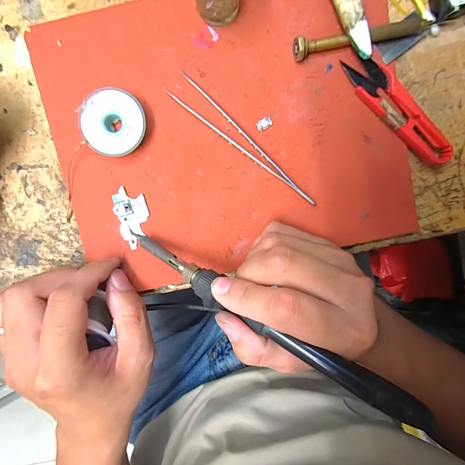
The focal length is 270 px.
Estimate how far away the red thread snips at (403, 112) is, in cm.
19.0
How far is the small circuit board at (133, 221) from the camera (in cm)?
20.2
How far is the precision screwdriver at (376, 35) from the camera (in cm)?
18.2
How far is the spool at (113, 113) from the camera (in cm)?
18.9
